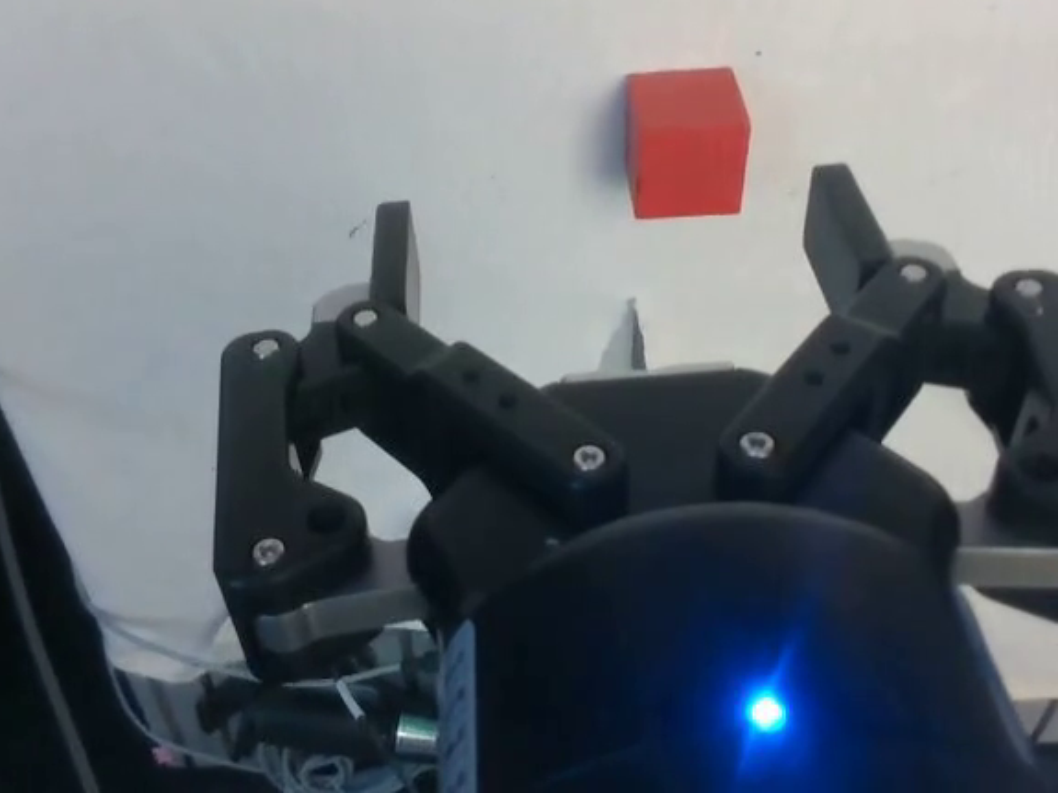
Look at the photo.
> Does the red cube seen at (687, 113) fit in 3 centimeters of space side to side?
No.
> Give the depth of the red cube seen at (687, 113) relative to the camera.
About 19.5 inches.
